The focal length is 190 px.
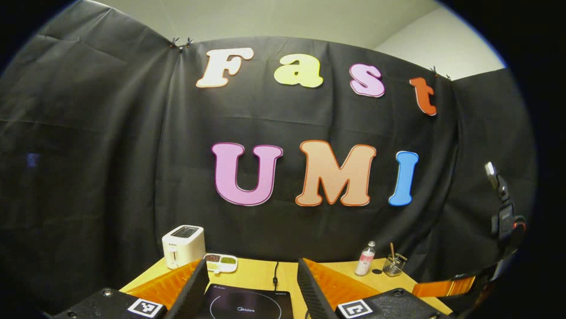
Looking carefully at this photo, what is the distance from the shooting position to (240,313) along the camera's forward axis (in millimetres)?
335

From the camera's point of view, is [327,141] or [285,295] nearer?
[285,295]

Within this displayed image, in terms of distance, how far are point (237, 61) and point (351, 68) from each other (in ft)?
2.043

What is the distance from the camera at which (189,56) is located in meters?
0.946

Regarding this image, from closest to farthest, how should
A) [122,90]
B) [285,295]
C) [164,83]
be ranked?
[285,295]
[122,90]
[164,83]

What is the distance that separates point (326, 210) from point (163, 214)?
76.8 cm

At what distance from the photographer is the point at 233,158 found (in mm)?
804

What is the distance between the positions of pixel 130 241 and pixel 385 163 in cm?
124.1

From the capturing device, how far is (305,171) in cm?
80.3

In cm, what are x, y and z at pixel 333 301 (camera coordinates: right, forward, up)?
(3.2, 7.4, -8.6)

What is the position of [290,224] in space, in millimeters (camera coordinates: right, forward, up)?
(40, 787, -319)

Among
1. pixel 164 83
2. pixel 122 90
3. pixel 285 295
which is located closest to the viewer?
pixel 285 295

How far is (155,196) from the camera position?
76.4cm

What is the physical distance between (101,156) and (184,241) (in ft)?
1.663

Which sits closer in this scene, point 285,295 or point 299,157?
point 285,295

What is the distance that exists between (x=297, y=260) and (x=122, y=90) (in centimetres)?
124.0

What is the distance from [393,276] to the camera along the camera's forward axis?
1.886ft

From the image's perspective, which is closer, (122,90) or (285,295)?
(285,295)

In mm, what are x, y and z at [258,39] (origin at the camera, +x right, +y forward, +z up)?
(-116, 961, 851)

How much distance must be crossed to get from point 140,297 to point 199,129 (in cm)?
87.7

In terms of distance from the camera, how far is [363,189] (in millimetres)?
793

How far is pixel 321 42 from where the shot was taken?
36.87 inches

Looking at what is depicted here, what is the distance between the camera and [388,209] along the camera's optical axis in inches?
31.17
